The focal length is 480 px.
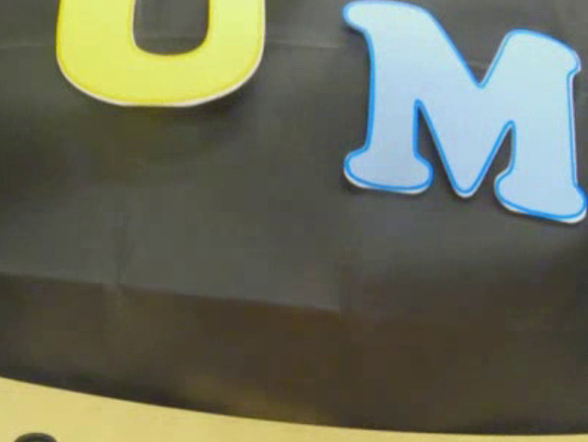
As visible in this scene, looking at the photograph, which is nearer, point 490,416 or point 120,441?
point 120,441

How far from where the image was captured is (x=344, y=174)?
64.0 cm

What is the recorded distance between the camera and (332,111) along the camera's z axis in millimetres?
633

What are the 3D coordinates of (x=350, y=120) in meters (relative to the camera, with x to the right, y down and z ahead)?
(0.083, -0.154, 0.635)

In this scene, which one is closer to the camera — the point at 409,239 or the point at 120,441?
the point at 120,441

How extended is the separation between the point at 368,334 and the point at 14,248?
54.2 centimetres

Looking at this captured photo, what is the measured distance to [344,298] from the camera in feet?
2.138

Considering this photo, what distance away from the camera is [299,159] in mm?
634

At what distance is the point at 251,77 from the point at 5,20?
1.304 ft

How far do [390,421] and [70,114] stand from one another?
701 millimetres

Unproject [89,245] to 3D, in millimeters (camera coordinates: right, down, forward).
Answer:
(-285, 35, 619)

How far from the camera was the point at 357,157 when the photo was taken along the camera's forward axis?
639 millimetres

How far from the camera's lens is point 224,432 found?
1.826ft

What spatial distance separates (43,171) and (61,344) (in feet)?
0.993

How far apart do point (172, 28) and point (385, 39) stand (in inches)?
11.70

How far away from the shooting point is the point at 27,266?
61.3cm

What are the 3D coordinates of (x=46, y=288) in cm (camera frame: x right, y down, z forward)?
(-36.0, 10.7, 61.7)

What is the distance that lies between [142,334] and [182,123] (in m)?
0.344

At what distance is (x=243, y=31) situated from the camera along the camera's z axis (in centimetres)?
61.4

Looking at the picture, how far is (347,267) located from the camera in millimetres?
649
